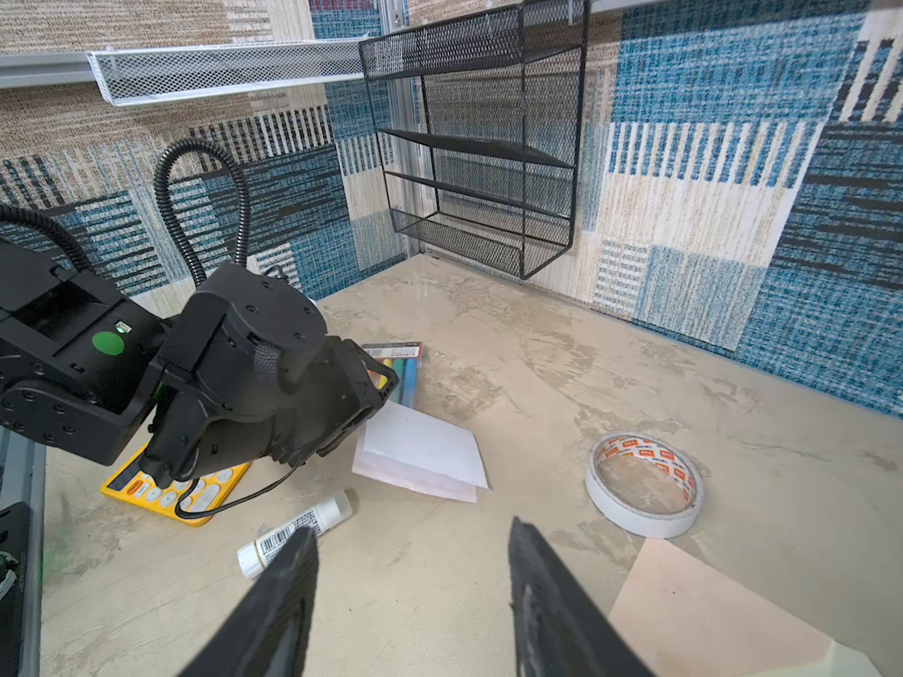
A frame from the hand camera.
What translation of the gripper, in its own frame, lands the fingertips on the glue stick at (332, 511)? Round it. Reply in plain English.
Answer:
You'd move 3 inches to the left, 8 inches down and 7 inches forward.
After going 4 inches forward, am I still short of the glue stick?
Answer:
Yes
